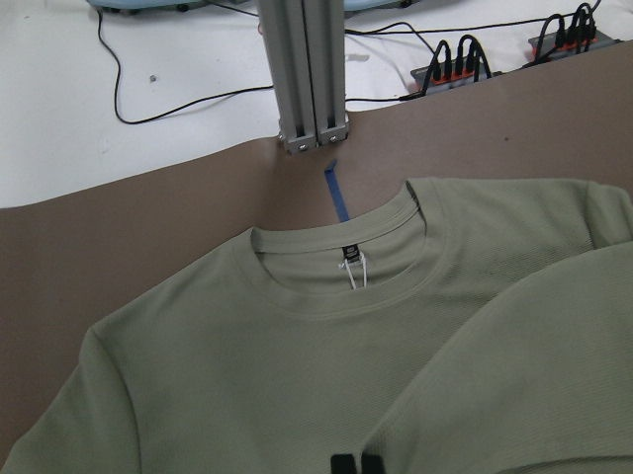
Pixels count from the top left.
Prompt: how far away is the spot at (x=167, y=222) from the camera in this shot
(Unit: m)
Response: 0.455 m

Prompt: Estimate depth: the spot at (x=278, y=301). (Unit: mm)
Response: 412 mm

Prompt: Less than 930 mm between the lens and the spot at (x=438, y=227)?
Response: yes

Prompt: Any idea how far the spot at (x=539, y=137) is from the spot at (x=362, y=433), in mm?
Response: 337 mm

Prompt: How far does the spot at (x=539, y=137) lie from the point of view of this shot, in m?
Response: 0.468 m

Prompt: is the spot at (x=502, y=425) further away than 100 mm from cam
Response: yes

